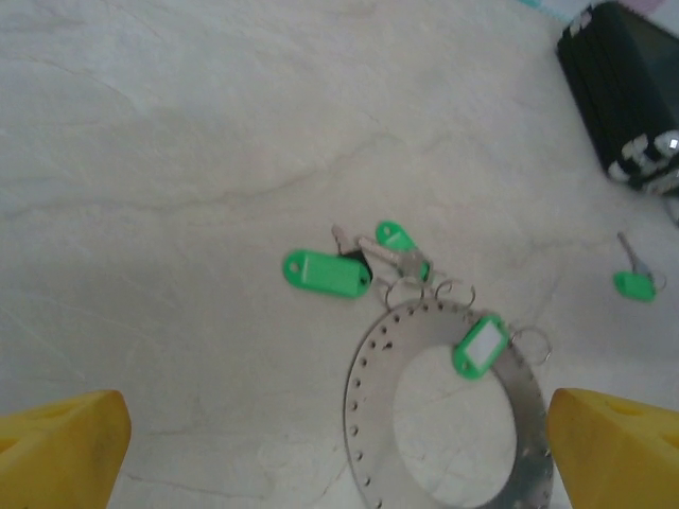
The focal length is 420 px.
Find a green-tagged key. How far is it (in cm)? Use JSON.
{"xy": [314, 270], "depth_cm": 22.4}
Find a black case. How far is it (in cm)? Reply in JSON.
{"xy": [619, 58], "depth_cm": 41.2}
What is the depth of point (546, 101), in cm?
42.9
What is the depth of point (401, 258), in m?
0.260
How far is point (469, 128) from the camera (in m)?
0.349
